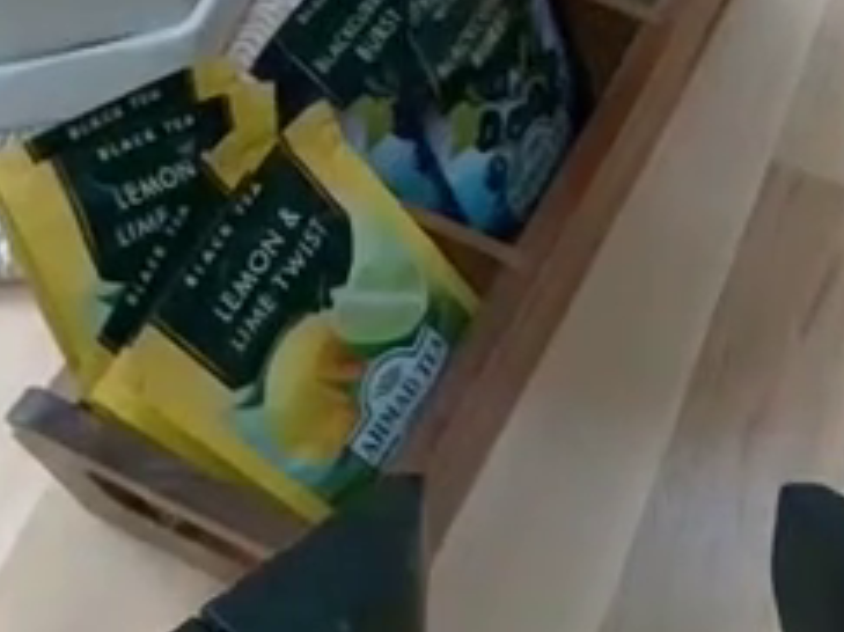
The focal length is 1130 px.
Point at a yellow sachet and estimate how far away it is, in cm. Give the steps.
Position in the image: (286, 355)
Edges: (217, 458), (394, 200)
Size in pixels = √((394 - 217)² + (458 - 200)²) = 313 px
Real size ≈ 6.4 cm
Distance from the camera = focal length × real size / size in pixels = 1130 × 6.4 / 313 = 23.1 cm
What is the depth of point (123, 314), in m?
0.211
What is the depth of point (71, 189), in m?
0.209
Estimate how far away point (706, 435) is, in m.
0.276
